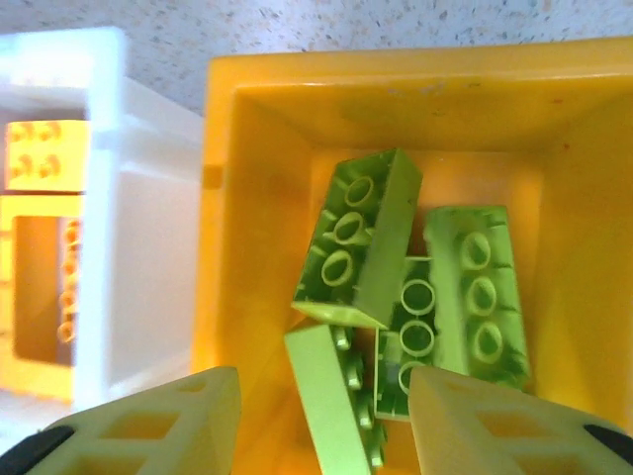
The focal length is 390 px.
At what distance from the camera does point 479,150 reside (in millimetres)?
159

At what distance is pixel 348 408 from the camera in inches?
5.75

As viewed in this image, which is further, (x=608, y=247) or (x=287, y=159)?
(x=287, y=159)

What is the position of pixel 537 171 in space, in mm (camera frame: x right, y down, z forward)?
(88, -28, 154)

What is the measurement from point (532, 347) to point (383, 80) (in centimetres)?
11.8

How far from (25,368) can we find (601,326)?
0.777 ft

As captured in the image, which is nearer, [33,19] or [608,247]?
[608,247]

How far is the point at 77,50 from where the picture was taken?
0.405 ft

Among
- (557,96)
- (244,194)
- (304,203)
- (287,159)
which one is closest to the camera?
(557,96)

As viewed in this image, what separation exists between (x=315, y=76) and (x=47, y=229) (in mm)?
175

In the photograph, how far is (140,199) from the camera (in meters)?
0.132

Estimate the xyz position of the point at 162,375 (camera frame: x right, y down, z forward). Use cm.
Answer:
(-6.0, 5.2, 15.0)

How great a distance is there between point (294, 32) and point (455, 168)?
102mm

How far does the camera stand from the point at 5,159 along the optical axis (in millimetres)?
187

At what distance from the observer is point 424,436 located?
0.082 metres

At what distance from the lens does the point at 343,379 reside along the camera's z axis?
0.146 m

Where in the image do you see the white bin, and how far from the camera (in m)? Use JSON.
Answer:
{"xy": [148, 198], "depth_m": 0.135}

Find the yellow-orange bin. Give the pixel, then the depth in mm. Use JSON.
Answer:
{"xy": [247, 99], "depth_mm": 112}

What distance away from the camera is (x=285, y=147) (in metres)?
0.142
